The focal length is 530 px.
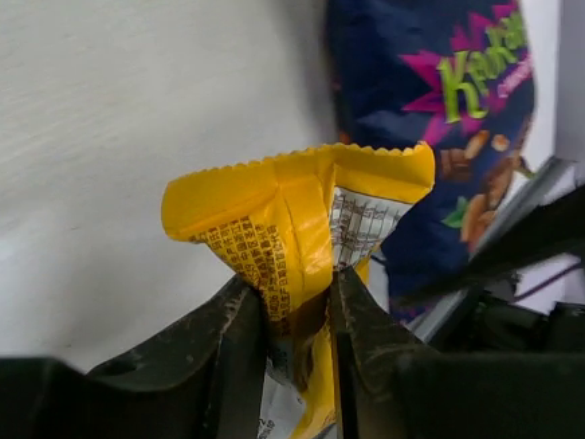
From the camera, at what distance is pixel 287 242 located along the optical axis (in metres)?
0.116

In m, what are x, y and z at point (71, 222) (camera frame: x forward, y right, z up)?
(0.201, -0.083, -0.001)

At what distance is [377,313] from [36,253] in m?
0.144

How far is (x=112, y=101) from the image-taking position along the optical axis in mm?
203

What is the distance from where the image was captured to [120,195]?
0.214 metres

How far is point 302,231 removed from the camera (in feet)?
0.379

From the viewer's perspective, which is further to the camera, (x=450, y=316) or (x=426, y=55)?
(x=450, y=316)

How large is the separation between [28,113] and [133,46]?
0.154 ft

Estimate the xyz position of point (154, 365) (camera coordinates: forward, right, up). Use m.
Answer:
(0.077, -0.020, -0.021)

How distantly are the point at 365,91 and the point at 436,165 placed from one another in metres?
0.060

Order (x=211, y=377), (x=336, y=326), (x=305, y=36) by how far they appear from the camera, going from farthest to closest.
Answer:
(x=305, y=36) > (x=336, y=326) > (x=211, y=377)

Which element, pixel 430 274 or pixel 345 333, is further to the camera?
pixel 430 274

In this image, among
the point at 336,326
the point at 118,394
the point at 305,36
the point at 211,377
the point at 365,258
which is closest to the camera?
the point at 118,394

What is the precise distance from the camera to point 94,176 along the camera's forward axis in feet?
0.670

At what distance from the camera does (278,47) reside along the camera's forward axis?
258mm

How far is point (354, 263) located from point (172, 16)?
137 millimetres

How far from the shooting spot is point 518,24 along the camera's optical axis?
12.56 inches

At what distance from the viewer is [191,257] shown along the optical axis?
24.7 centimetres

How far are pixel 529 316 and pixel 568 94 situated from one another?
0.300 metres

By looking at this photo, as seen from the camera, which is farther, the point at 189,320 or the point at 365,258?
the point at 365,258

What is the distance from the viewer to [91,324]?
0.712ft

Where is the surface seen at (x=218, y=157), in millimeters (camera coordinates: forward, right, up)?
(246, -34, 29)

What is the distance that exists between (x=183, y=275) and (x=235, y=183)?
0.461 feet
